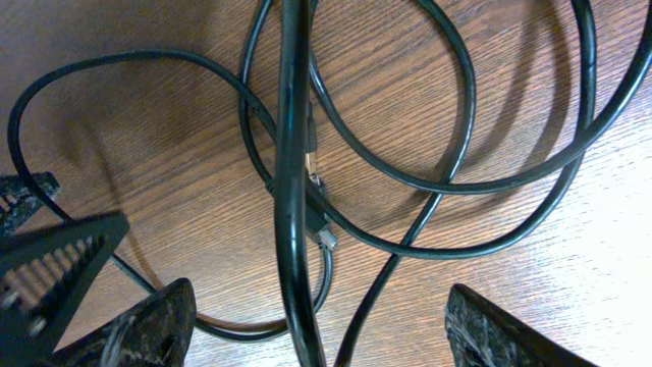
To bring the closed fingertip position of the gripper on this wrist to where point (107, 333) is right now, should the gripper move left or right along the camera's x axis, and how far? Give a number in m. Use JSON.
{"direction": "left", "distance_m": 0.042}

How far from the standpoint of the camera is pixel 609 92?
0.147m

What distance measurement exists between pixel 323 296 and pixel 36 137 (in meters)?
0.253

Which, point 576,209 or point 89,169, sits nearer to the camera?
point 576,209

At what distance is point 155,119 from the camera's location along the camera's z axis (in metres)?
0.220

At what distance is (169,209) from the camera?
234mm

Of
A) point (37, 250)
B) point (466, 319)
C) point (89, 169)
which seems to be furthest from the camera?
point (89, 169)

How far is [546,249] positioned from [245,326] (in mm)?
199

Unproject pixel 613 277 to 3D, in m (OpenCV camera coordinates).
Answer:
(0.145, 0.048, 0.164)

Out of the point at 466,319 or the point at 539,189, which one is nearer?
the point at 466,319

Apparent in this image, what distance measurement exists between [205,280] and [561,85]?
245mm

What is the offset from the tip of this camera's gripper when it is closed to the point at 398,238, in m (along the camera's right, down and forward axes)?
(0.044, -0.003, 0.096)

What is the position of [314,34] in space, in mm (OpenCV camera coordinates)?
(-5, -79, 177)

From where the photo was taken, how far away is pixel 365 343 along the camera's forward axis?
214 mm

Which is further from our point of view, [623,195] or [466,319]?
[623,195]

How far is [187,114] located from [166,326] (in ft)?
0.535

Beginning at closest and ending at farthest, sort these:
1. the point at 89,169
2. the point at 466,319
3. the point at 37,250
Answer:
the point at 466,319 → the point at 37,250 → the point at 89,169

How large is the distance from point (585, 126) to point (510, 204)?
0.155 ft

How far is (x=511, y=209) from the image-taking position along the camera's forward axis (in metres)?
0.169

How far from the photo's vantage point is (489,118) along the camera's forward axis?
0.534 ft

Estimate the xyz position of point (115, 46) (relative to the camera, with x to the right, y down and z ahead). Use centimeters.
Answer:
(-13.7, -8.9, 21.6)

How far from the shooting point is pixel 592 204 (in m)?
0.159

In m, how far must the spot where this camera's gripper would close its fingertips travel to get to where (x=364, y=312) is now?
0.119

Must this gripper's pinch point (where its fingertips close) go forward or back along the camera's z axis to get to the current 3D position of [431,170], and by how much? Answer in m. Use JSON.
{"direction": "forward", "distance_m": 0.081}

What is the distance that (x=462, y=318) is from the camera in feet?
0.283

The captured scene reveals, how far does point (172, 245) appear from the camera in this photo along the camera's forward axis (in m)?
0.241

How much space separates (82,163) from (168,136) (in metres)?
0.086
